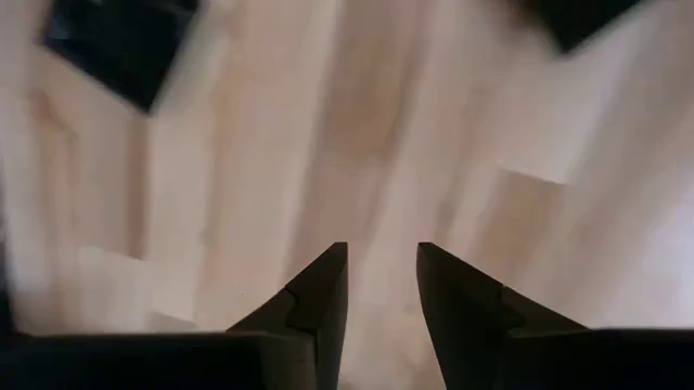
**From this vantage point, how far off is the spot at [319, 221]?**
Roughly 0.20 m from the viewpoint.

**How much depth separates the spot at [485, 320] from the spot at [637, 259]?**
0.12 m behind.

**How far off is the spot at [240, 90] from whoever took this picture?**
That's 0.18 m.

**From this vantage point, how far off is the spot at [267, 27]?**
Close to 0.17 m.

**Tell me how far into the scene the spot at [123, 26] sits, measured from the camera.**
It's 0.16 m away.

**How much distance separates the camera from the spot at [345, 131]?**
It's about 0.18 m away.

